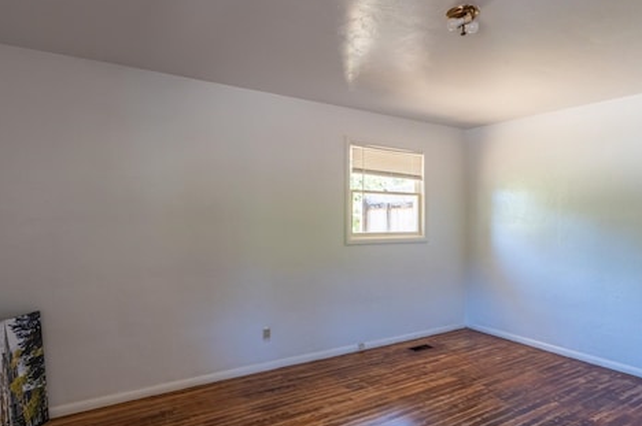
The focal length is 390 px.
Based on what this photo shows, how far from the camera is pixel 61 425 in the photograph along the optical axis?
8.90 ft

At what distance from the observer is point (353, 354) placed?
13.9 ft

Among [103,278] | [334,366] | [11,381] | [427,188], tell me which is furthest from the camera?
[427,188]

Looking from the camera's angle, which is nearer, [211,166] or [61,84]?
[61,84]

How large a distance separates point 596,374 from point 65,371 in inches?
182

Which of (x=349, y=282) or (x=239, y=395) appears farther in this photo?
(x=349, y=282)

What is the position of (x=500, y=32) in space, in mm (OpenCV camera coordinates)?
(1149, -1164, 2489)

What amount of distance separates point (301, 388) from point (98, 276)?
1.90 metres

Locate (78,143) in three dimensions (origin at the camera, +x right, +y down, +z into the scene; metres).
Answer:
(-1.85, -0.54, 2.92)

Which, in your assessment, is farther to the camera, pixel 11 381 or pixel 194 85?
pixel 194 85

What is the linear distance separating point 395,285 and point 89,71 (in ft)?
12.2

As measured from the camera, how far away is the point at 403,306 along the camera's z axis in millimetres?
4713

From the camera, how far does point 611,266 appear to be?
3.92 metres

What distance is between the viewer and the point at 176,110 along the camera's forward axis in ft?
10.8

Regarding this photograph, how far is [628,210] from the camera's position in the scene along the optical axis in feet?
12.4

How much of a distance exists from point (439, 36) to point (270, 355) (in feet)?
10.1

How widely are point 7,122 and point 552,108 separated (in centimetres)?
504

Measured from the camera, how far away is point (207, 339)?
3410 mm

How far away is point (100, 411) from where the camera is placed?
2.90 meters

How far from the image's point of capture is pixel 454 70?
124 inches

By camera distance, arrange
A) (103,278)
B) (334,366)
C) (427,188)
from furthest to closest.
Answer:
(427,188) → (334,366) → (103,278)

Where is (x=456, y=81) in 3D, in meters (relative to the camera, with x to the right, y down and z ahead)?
(1.19, -1.16, 3.41)

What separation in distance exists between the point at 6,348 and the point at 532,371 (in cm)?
435
